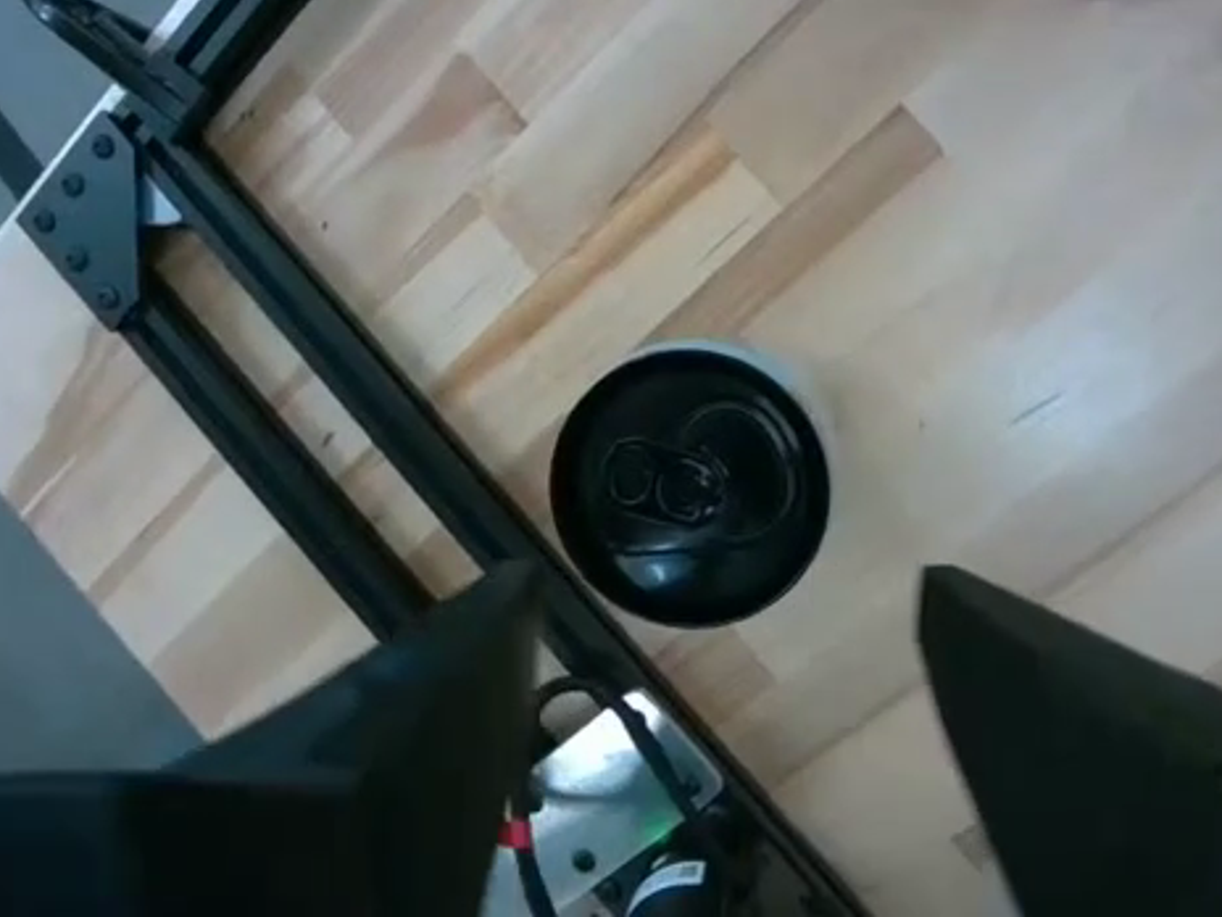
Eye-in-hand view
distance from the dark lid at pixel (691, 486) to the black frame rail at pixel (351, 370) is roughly 20.7 centimeters
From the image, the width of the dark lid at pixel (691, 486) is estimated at 5.4 centimeters.
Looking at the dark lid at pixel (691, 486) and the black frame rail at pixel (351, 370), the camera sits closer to the dark lid.
